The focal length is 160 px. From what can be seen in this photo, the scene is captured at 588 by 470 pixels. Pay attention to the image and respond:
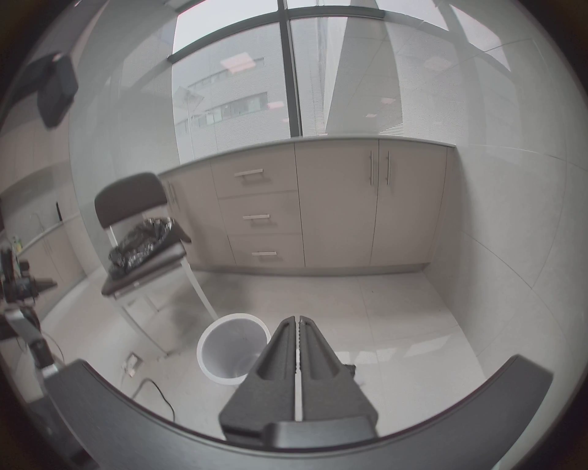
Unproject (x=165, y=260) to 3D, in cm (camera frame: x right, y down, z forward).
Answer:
(-47.3, 9.0, 48.0)

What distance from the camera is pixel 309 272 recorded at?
1003 millimetres

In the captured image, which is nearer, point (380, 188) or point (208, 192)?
point (380, 188)

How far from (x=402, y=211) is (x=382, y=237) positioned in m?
0.17

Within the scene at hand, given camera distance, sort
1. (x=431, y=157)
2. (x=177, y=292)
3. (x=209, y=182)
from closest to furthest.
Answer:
(x=431, y=157)
(x=209, y=182)
(x=177, y=292)

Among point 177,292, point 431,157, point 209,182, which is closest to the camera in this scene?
point 431,157

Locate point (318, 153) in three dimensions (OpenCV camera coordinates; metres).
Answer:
(0.108, -0.360, 0.642)

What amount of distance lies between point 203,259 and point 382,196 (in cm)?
117.6

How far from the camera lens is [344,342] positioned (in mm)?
590

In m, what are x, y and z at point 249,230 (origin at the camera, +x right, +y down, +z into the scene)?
(-0.252, -0.031, 0.867)

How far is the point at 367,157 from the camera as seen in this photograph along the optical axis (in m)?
0.61

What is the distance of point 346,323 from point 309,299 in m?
0.24

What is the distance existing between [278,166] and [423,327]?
1.03 meters

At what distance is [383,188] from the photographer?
26.04 inches

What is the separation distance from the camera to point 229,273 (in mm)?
1112

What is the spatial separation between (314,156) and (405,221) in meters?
0.56

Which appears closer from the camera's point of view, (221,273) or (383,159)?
(383,159)

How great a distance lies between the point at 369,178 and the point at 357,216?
0.621 feet

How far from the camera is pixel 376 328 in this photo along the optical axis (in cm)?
61.9

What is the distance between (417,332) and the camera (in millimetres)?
540

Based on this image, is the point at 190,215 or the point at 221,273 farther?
the point at 221,273

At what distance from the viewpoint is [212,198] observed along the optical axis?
81.3cm

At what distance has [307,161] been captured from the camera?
2.179 feet
